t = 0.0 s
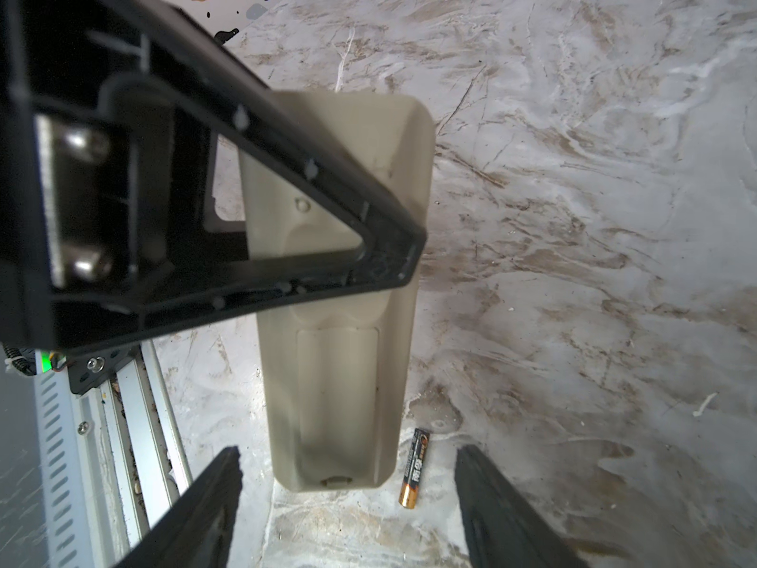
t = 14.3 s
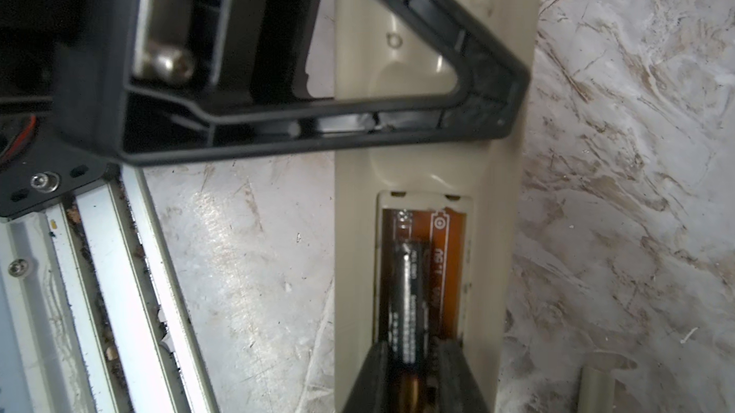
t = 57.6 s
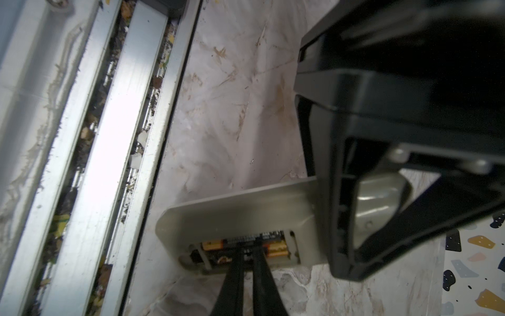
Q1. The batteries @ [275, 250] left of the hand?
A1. no

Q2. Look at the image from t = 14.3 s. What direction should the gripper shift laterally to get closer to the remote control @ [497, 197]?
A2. right

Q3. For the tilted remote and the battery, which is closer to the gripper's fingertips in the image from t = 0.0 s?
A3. the tilted remote

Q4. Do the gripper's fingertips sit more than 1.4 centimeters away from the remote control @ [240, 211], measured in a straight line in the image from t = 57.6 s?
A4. yes

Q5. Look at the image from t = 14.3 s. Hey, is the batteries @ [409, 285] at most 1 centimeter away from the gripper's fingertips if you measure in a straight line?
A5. no

